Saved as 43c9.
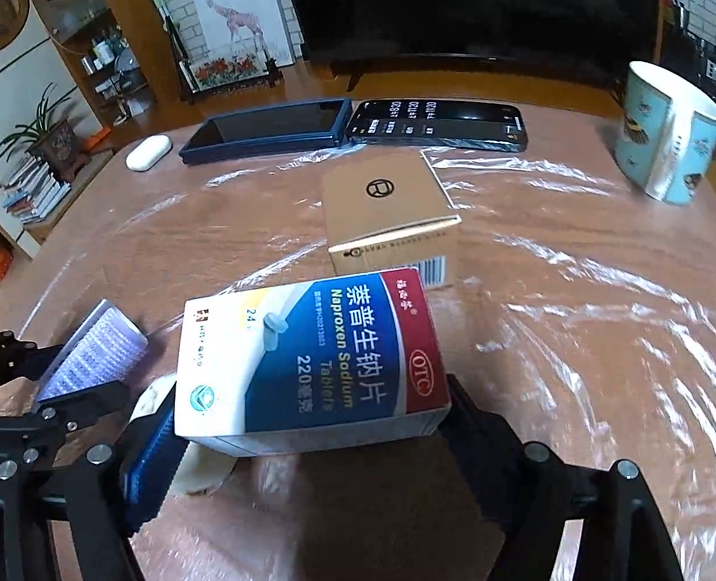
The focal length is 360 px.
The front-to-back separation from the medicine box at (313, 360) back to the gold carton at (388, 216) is 2.1 inches.
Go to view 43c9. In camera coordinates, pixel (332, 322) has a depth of 3.8 inches.
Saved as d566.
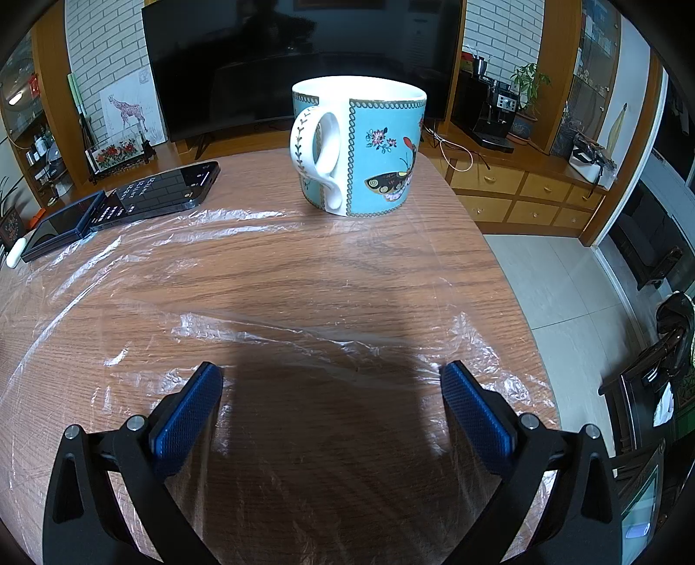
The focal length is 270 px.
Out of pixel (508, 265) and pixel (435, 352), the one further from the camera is pixel (508, 265).
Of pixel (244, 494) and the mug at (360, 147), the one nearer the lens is pixel (244, 494).
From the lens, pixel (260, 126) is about 38.5 inches away.
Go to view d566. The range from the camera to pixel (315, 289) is 5.5 inches.
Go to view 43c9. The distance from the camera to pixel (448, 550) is 4.2 inches.
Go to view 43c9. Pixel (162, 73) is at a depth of 49.2 inches.
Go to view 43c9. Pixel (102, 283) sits 8.9 inches from the camera.
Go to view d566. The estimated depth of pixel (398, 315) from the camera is 5.1 inches.
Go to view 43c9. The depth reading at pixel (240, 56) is 43.1 inches.
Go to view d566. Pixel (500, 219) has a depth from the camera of 48.6 inches.
